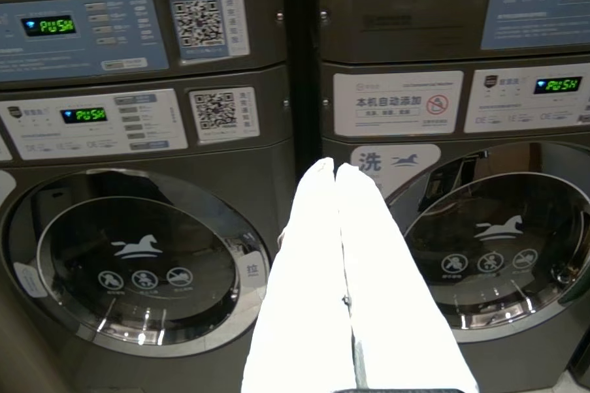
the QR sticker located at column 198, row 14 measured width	6.6cm
